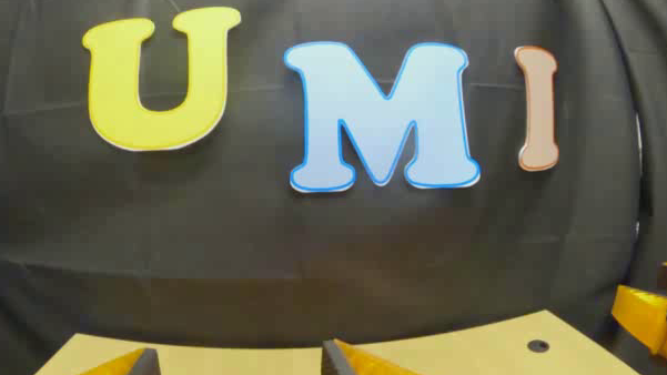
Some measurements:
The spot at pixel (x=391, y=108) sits 0.727 m from the camera.
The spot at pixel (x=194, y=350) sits 0.625 m from the camera.
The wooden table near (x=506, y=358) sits 0.614 m from the camera.
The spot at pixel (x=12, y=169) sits 0.558 m from the camera.
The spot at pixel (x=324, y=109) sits 0.701 m from the camera.
